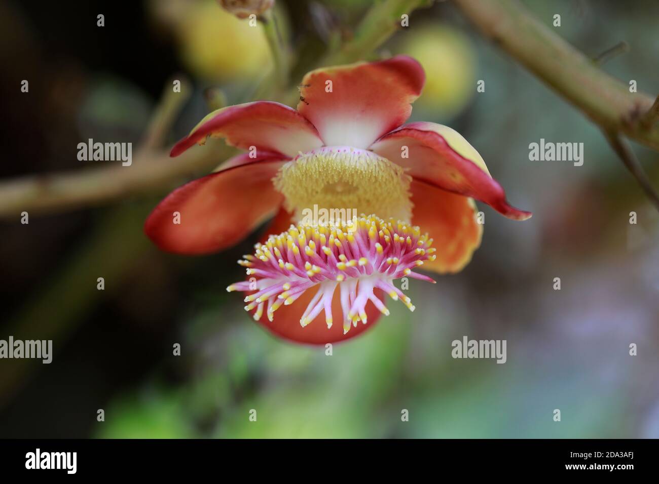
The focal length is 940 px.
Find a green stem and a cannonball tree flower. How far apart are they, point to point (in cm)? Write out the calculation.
Green stem: pixel (276, 48), depth ≈ 26.7 cm
Cannonball tree flower: pixel (332, 177), depth ≈ 27.2 cm
Offset in the image plane ≈ 3.9 cm
Depth offset = 27.2 − 26.7 = 0.5 cm
Straight-line distance = √(offset in the image plane² + depth offset²) = √(3.9² + 0.5²) = 3.9 cm
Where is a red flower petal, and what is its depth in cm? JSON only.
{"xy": [445, 163], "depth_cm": 25.4}
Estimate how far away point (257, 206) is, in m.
0.29
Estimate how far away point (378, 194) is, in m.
0.28
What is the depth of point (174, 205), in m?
0.26
